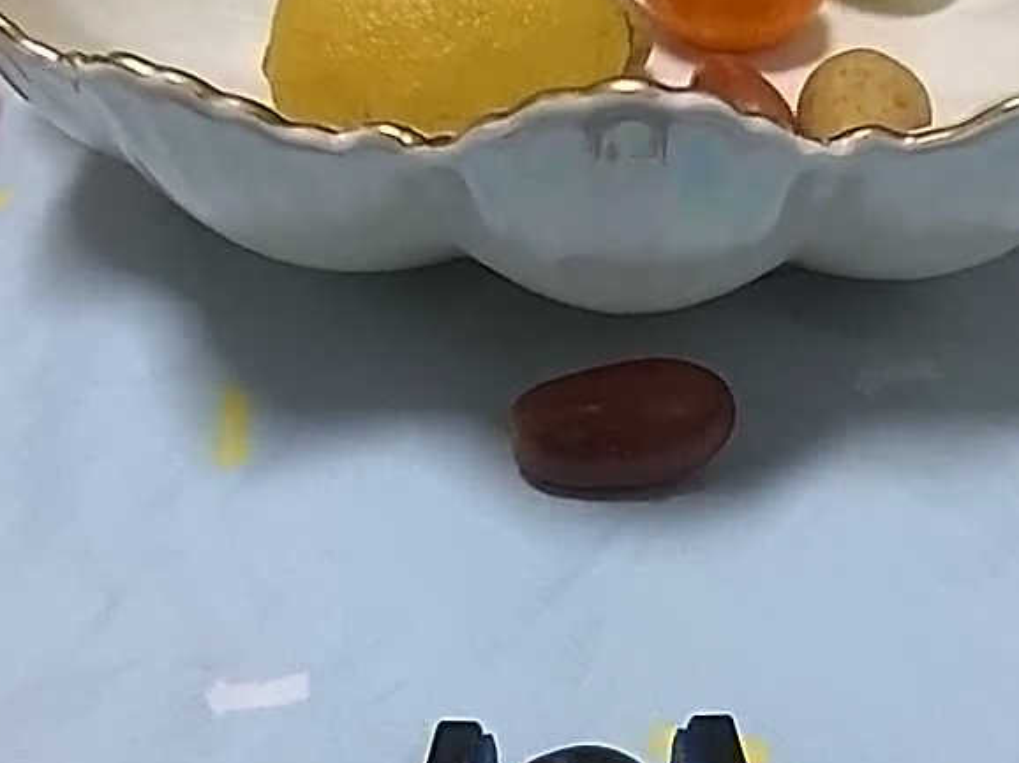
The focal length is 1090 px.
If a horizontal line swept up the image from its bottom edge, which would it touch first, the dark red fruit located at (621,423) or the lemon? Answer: the dark red fruit
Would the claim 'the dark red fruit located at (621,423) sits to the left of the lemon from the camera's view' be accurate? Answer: no
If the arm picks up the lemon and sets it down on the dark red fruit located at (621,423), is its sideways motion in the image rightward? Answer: yes
